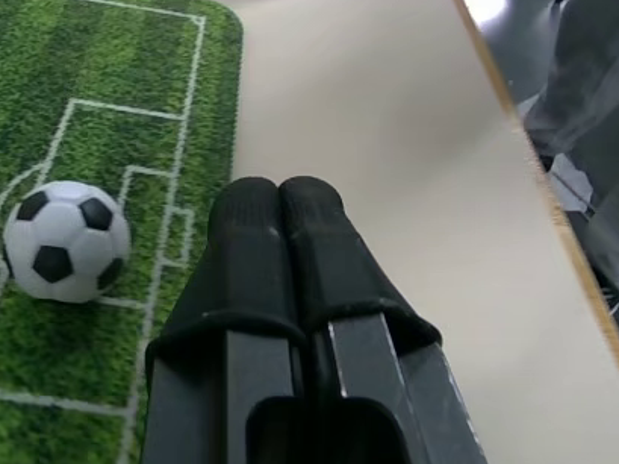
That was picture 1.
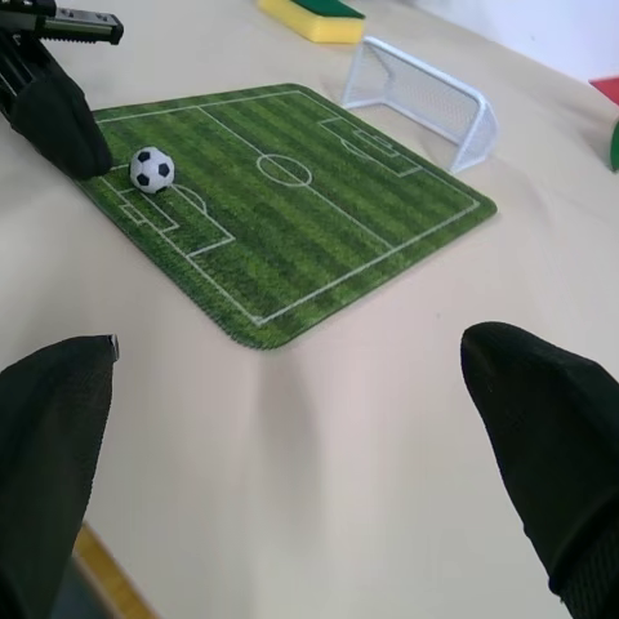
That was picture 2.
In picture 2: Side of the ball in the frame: left.
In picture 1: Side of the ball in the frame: left.
